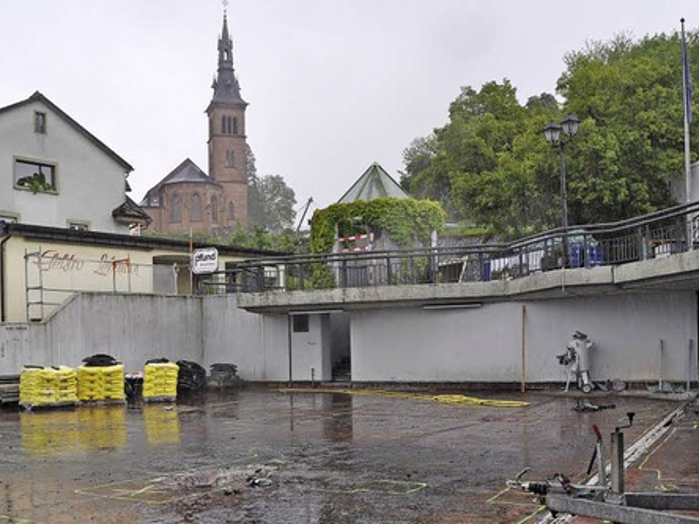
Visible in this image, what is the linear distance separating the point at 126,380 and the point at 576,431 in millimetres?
15195

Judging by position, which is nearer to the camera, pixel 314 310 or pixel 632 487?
pixel 632 487

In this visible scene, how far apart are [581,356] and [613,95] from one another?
14.2 meters

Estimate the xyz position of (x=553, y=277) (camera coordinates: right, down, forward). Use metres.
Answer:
(5.36, 0.41, 21.21)

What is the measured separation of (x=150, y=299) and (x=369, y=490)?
20428 mm

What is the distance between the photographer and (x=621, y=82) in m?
31.4

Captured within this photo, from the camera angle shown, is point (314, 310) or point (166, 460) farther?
point (314, 310)

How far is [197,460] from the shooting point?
39.1 feet

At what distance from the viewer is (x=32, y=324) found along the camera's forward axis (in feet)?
81.8

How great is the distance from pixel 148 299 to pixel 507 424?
1641 cm

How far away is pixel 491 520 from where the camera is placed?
7729 mm

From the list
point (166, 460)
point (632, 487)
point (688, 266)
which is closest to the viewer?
point (632, 487)

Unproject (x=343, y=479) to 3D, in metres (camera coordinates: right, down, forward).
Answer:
(-0.07, 2.71, 10.12)

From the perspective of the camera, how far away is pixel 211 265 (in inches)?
1173

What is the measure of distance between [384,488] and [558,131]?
1514 centimetres

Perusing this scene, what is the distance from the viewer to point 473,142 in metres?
41.4

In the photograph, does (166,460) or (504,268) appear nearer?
(166,460)

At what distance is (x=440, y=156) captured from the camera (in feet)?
155

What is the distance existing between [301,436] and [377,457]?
9.79 ft

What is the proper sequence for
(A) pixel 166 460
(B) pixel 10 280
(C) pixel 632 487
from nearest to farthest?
1. (C) pixel 632 487
2. (A) pixel 166 460
3. (B) pixel 10 280

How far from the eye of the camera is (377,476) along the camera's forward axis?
10269 millimetres

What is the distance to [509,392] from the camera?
2323 cm

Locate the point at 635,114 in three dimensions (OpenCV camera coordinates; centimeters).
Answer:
(1100, -570, 3103)
